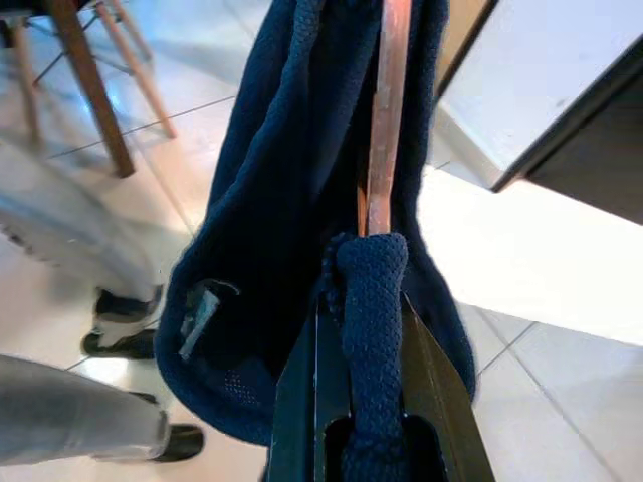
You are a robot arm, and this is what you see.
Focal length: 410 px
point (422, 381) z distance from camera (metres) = 0.07
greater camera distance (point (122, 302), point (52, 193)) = point (122, 302)
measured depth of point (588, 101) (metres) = 0.94
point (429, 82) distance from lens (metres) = 0.10
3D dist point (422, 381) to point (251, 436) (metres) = 0.06
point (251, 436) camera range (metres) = 0.11
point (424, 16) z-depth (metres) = 0.10
